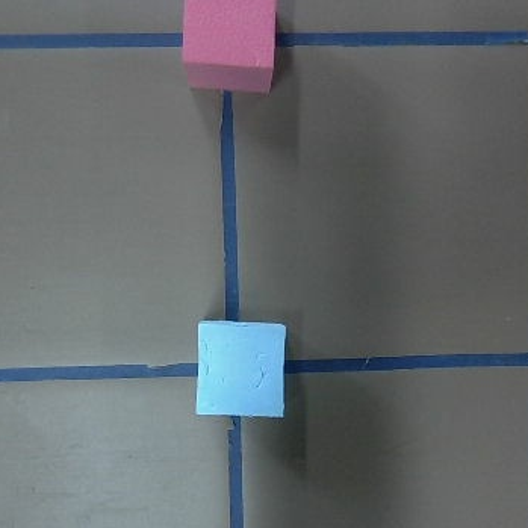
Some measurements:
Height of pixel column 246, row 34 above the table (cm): 5.0
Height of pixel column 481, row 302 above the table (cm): 0.0
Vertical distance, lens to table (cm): 52.1
